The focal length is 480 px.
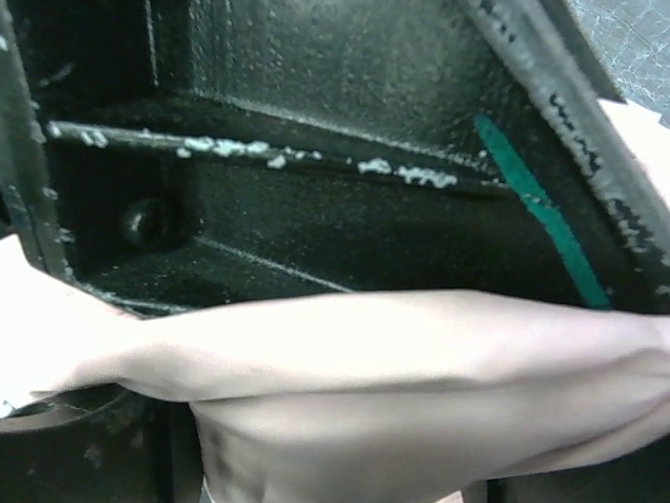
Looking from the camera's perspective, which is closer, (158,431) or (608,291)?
(608,291)

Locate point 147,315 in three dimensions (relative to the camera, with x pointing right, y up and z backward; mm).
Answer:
(-25, -8, -63)

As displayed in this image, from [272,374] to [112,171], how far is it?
0.104ft

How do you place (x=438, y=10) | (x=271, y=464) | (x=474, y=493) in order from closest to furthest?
1. (x=438, y=10)
2. (x=271, y=464)
3. (x=474, y=493)

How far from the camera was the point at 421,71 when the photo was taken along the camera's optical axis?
4.7 centimetres

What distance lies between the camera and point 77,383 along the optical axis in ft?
0.236

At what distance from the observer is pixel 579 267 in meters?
0.051

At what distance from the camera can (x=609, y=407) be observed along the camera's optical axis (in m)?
0.049

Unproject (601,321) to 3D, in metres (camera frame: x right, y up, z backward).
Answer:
(0.028, -0.007, -0.049)

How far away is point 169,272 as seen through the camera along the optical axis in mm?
65

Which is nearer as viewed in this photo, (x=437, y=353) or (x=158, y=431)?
(x=437, y=353)

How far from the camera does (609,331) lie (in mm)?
48

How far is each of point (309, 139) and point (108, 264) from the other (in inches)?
1.28

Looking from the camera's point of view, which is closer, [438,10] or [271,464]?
[438,10]

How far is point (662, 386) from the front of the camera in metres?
0.049

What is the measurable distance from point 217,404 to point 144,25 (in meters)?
0.048

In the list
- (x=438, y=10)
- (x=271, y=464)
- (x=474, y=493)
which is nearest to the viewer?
(x=438, y=10)

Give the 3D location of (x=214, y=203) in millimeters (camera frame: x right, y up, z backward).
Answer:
(-16, 7, -65)

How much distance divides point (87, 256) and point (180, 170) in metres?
0.016

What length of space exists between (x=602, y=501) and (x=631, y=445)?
0.049ft

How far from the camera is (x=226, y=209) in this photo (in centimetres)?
6.5

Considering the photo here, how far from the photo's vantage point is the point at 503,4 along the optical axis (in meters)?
0.040

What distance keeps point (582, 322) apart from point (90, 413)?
64mm
